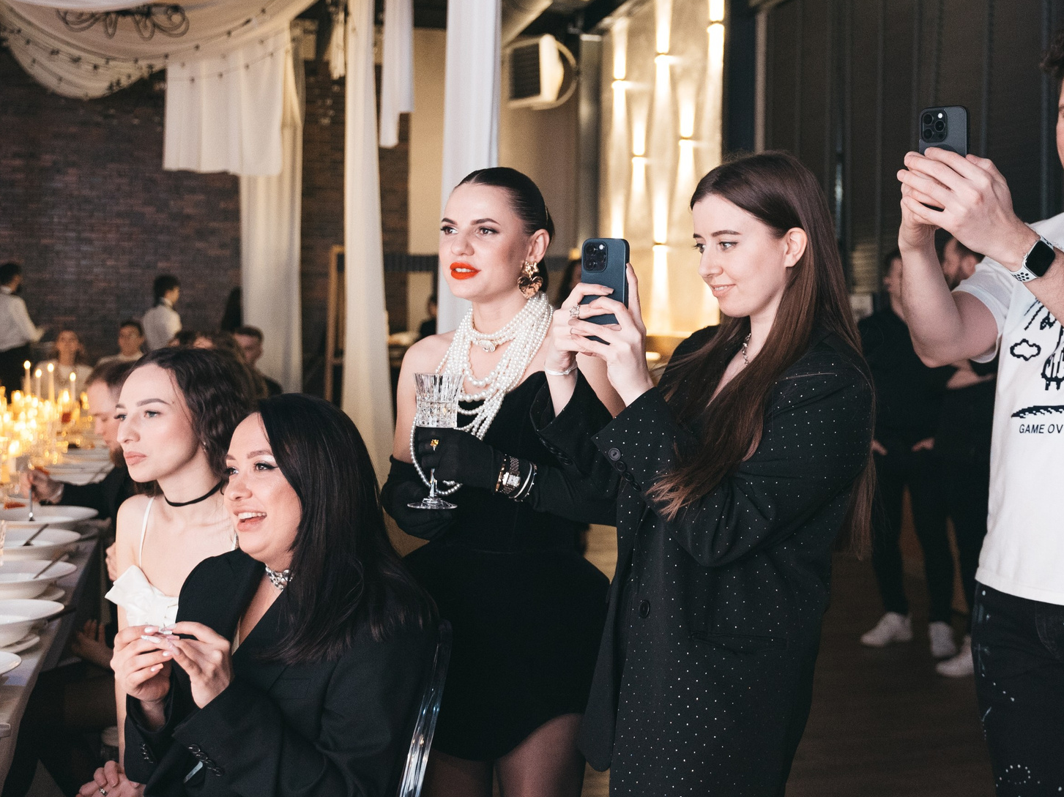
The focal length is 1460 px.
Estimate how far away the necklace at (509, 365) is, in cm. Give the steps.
Opposite edges: (539, 295), (459, 429)
Actual span across the line of sight: about 24.8 cm
Apparent span = sqrt((539 - 459)^2 + (429 - 295)^2) = 156 px
Distance = focal length * actual span / apparent span = 1460 * 24.8 / 156 = 232.1 cm
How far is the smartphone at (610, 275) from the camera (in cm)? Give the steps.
Opposite edges: (605, 237), (603, 324)
Actual span across the line of sight: about 11.7 cm
Apparent span = sqrt((605 - 603)^2 + (324 - 237)^2) = 87 px
Distance = focal length * actual span / apparent span = 1460 * 11.7 / 87 = 196.3 cm
